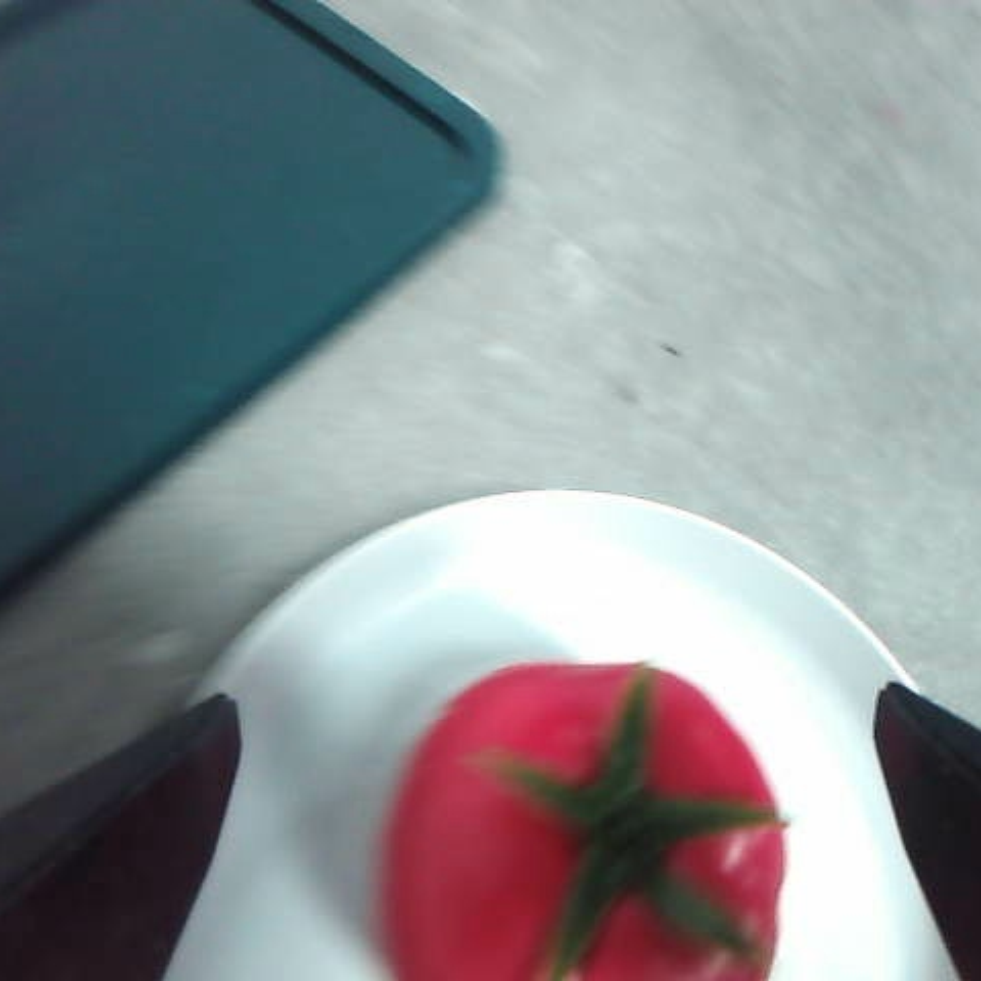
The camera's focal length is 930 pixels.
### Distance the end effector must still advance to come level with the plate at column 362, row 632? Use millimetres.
approx. 96 mm

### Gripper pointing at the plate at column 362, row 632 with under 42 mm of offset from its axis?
no

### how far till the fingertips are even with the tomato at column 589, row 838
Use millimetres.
approx. 19 mm

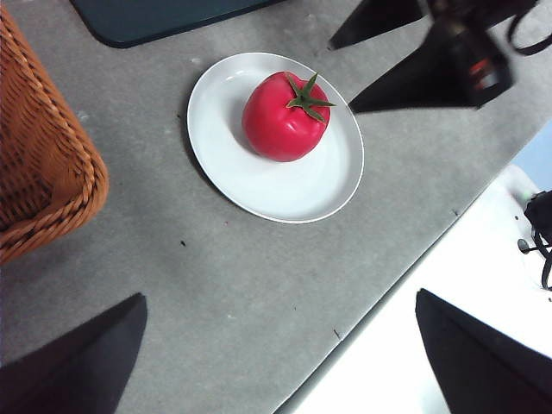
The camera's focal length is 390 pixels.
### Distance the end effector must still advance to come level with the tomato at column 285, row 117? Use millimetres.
approx. 241 mm

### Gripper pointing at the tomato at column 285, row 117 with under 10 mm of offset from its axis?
no

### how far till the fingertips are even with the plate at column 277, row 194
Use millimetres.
approx. 255 mm

